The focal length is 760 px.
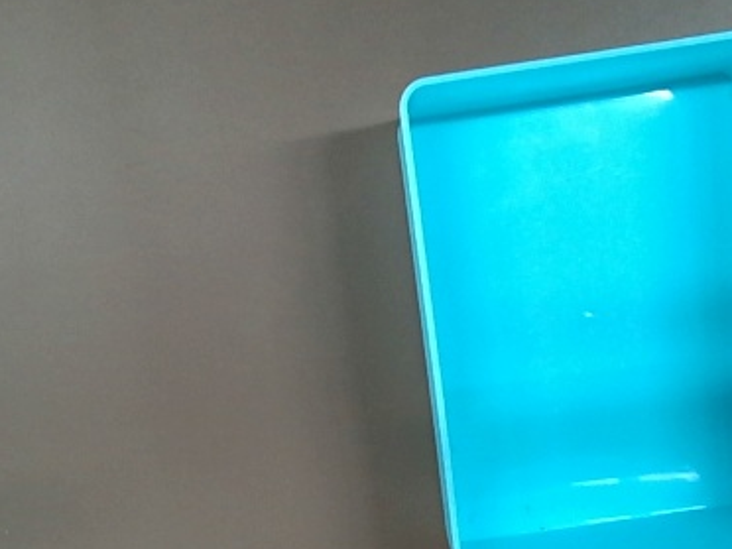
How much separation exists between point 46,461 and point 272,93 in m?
0.301

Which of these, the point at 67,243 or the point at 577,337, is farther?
the point at 577,337

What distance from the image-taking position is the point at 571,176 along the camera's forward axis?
1.747 feet

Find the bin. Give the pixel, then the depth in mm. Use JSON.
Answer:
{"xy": [630, 321], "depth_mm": 544}

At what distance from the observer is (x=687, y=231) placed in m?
0.542

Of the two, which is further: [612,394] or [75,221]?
[612,394]

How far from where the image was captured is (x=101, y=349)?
0.513m

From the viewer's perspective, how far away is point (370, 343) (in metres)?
0.528

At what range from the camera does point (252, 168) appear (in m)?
0.512

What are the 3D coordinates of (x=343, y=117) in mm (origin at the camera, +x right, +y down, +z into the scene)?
(-16, -104, 514)

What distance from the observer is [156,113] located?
504 millimetres

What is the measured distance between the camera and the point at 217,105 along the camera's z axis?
50.7 cm

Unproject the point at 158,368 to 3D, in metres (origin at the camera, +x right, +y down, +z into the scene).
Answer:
(-0.145, 0.066, 0.517)

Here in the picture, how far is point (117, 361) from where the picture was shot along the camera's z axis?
1.689ft

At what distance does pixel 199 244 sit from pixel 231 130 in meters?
0.079

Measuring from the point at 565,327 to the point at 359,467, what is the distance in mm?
174

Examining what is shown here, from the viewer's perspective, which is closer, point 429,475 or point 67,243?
point 67,243
